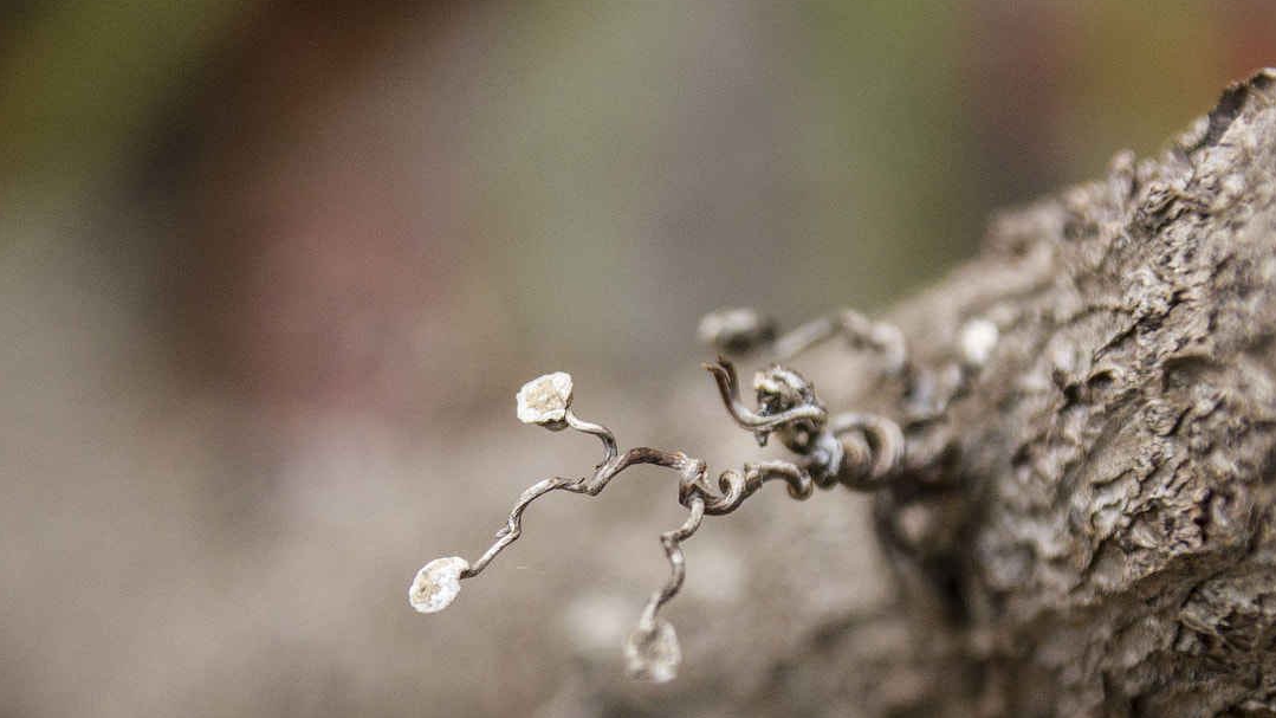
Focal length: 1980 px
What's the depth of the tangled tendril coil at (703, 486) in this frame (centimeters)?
about 9.4 centimeters
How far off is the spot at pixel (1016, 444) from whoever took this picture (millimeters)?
about 107 millimeters
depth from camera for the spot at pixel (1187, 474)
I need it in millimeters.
about 94 millimeters
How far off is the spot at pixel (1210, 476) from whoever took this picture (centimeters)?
about 9.3 centimeters
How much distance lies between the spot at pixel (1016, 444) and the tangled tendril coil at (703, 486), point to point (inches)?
about 0.9 inches
